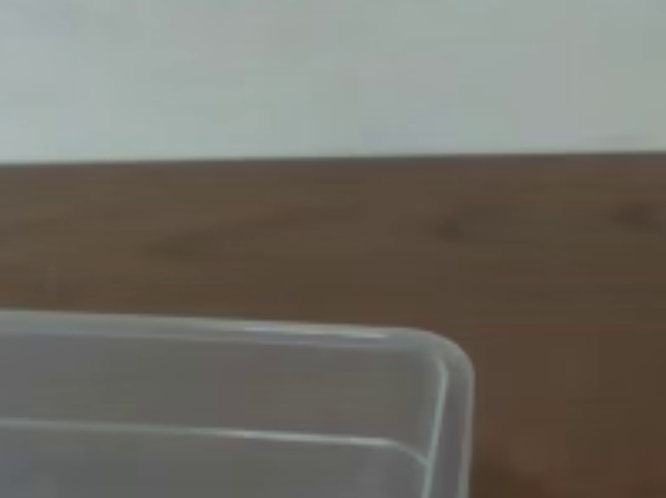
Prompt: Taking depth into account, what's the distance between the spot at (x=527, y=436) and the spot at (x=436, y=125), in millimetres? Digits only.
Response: 253

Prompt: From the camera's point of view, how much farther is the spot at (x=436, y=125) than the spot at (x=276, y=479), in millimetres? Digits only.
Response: 290

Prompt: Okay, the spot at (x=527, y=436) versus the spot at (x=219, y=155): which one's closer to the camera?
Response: spot at (x=527, y=436)

